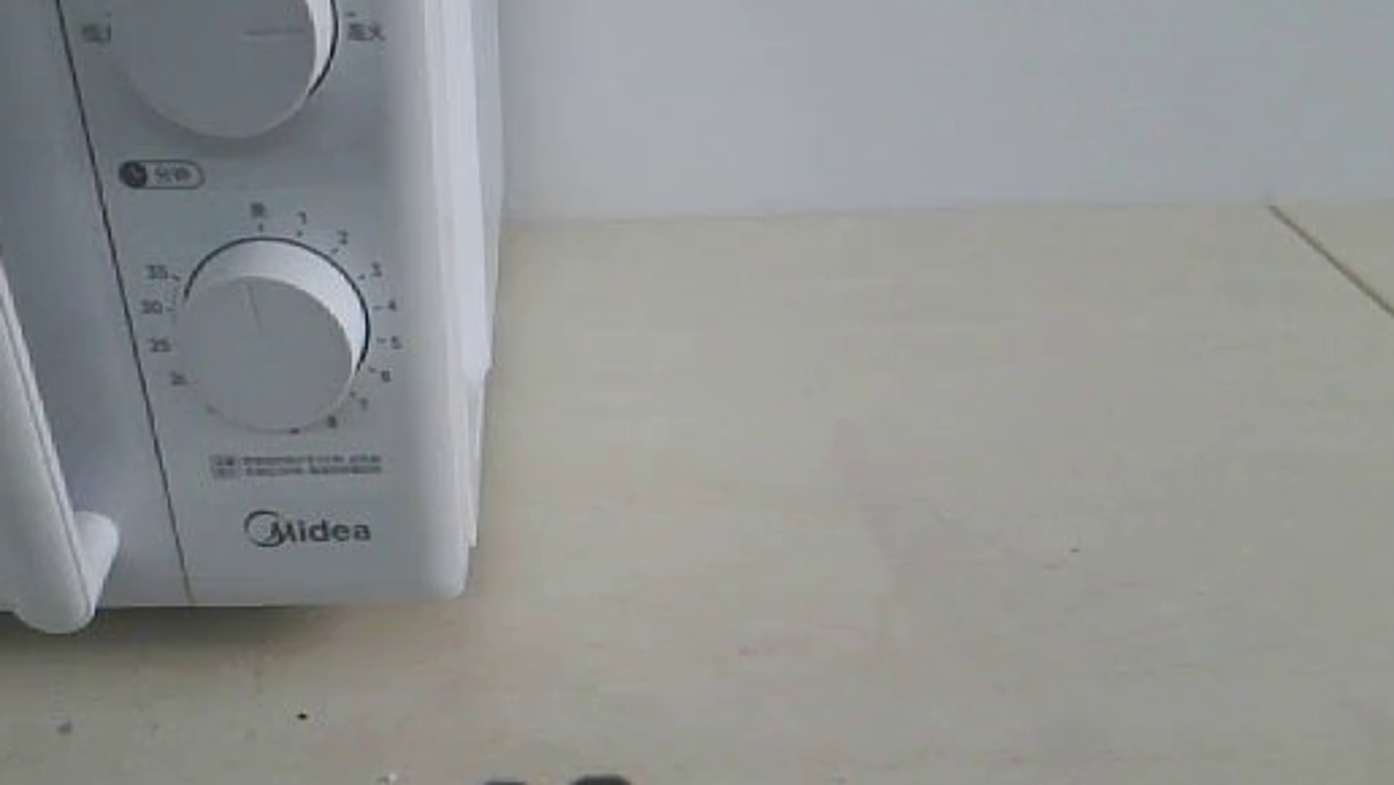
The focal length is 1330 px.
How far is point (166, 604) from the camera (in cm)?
39.0
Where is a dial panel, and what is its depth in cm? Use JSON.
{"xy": [336, 488], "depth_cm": 36.5}
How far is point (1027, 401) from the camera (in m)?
0.524
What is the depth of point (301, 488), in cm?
36.5
